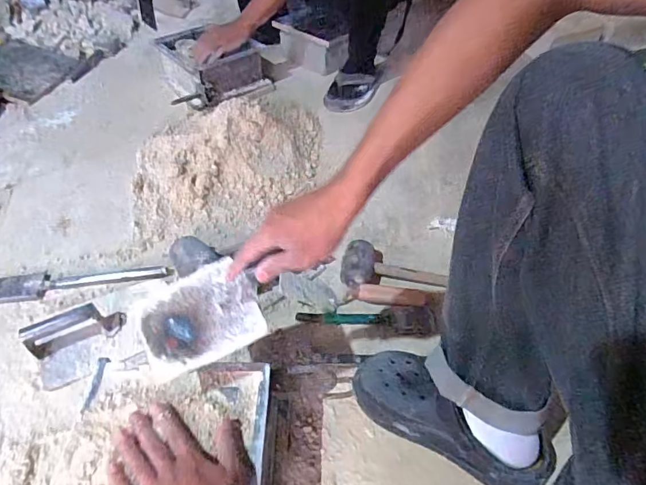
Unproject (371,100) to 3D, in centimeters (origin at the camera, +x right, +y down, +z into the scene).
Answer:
(14.1, -41.1, 127.5)

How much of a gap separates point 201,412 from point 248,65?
96.9 cm

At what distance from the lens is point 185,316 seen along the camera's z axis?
1.704 ft

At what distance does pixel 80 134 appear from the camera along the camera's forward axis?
1.139 meters

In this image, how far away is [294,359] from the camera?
2.338 ft

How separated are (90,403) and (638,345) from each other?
577mm

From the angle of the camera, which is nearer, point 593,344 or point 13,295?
point 593,344

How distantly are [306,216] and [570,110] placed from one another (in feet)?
0.767

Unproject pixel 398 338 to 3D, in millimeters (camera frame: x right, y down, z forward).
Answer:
(131, 166, 765)

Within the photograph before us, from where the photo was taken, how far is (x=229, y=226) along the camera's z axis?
92.3 cm

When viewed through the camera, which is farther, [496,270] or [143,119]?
[143,119]

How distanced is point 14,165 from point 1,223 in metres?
0.194

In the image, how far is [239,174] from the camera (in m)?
1.000

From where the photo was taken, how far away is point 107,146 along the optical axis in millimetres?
1119

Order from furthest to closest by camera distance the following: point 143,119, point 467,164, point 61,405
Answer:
1. point 143,119
2. point 467,164
3. point 61,405

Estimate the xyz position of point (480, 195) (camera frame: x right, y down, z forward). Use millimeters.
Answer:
(154, -46, 429)

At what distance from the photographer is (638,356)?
347mm

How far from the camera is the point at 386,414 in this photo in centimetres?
61.5

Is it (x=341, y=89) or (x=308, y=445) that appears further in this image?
(x=341, y=89)

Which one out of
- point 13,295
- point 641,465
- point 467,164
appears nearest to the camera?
point 641,465

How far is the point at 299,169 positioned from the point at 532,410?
0.716 m

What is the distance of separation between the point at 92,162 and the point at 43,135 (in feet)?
0.601

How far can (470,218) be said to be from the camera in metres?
0.450
